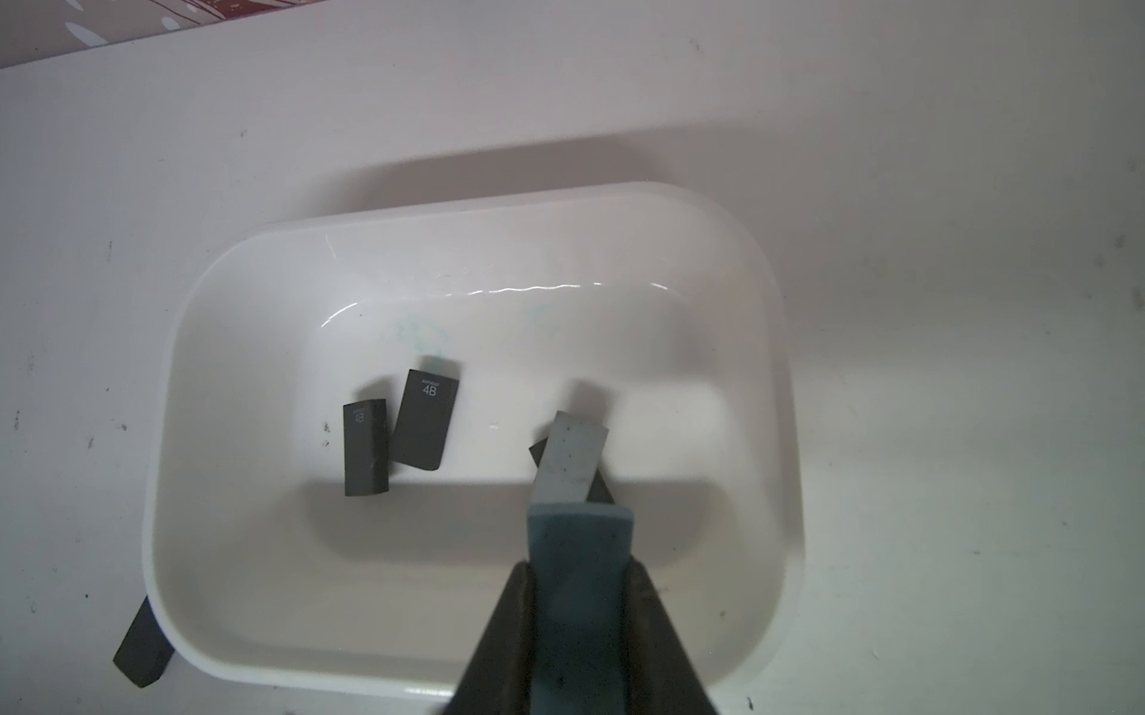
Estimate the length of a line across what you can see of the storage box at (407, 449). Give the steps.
True size ≈ 24.6 cm
Edges: (153, 463), (795, 428)
Apparent size = sqrt((795 - 153)^2 + (463 - 428)^2) = 643 px
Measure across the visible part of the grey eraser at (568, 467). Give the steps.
True size ≈ 2.5 cm
Edges: (540, 458), (594, 475)
Apparent size = sqrt((594 - 540)^2 + (475 - 458)^2) = 57 px
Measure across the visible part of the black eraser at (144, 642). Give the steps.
True size ≈ 2.7 cm
Edges: (126, 633), (171, 657)
Apparent size = sqrt((171 - 126)^2 + (657 - 633)^2) = 51 px
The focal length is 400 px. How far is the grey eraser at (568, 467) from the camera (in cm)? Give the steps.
Depth = focal length * true size / apparent size = 400 * 2.5 / 57 = 17.5 cm
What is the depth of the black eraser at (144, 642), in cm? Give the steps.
Depth = focal length * true size / apparent size = 400 * 2.7 / 51 = 21.2 cm
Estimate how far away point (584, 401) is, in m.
0.202
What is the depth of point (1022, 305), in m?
0.181
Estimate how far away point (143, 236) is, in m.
0.264
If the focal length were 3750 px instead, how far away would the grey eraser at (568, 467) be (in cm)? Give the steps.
Depth = focal length * true size / apparent size = 3750 * 2.5 / 57 = 164.5 cm
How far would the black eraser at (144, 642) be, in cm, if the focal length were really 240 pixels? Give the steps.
Depth = focal length * true size / apparent size = 240 * 2.7 / 51 = 12.7 cm
